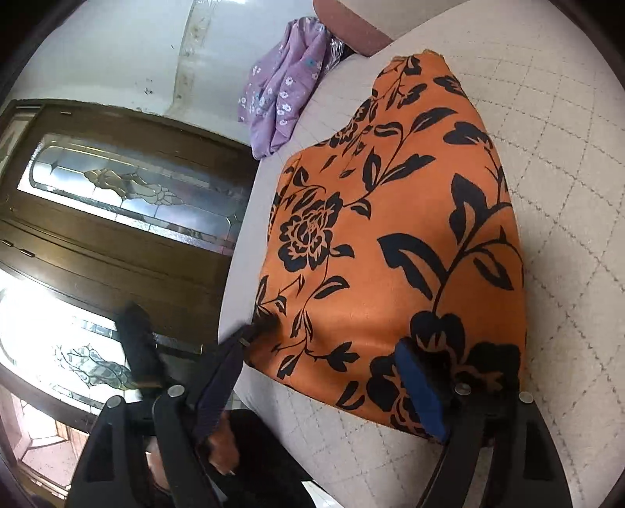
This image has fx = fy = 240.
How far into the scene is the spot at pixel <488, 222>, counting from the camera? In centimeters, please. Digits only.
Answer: 8.1
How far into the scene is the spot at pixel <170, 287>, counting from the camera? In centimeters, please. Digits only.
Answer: 90.7
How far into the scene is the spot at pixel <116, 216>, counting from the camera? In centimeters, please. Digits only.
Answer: 76.6
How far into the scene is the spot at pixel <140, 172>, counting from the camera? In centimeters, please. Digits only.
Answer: 81.7
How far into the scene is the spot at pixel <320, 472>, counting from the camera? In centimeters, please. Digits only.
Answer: 15.7
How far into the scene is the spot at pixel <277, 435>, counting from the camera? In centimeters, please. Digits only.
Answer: 22.7
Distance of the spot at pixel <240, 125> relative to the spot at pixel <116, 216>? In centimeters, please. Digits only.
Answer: 77.3
